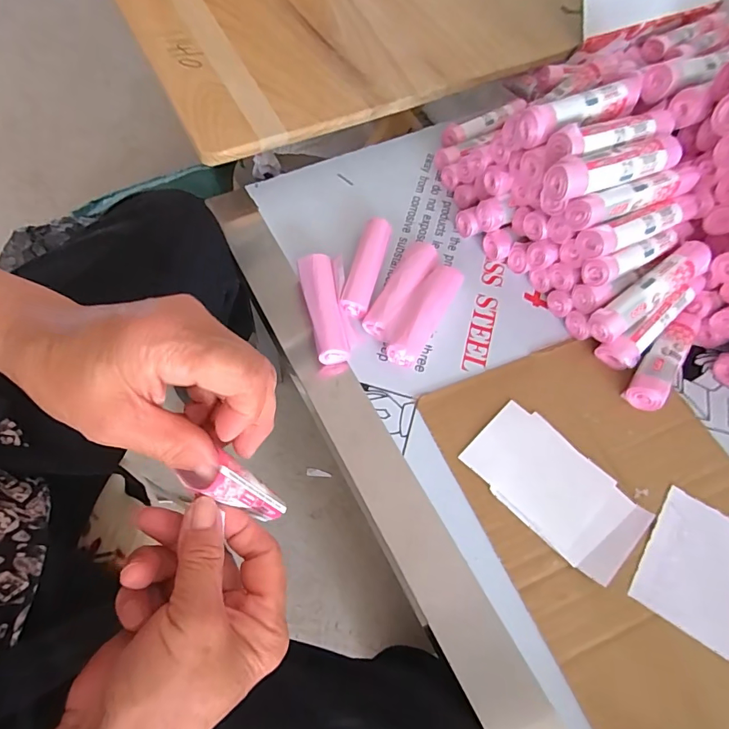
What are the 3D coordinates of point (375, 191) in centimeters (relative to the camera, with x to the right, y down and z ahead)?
(1.1, -20.7, 56.0)

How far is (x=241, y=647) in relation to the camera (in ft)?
0.59

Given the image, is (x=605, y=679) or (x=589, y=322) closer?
(x=605, y=679)

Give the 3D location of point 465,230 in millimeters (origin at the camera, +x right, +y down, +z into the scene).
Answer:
(110, -147, 522)

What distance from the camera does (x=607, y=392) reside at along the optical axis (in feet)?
1.44

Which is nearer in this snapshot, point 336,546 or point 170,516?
point 170,516

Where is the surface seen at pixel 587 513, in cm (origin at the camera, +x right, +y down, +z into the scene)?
(18.3, 12.5, 37.8)

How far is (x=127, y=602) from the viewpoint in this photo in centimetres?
18.5

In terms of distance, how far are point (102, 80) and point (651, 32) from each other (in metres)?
1.44

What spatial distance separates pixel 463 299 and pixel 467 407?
126mm

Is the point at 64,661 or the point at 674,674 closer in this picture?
the point at 64,661

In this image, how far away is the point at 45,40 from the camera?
58.29 inches

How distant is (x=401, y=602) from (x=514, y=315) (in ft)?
1.72

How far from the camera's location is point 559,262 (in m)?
0.46

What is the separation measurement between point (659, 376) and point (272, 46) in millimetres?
580

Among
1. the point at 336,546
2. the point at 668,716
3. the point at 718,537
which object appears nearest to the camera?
the point at 668,716

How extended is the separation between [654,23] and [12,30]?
6.402 feet

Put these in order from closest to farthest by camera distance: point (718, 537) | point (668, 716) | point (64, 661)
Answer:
point (64, 661) < point (668, 716) < point (718, 537)

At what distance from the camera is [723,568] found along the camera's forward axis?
1.221ft

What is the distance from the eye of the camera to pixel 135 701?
147 millimetres

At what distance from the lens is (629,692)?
32.2cm

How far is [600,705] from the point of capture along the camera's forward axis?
1.037 feet

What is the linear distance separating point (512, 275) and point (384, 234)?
0.15 metres
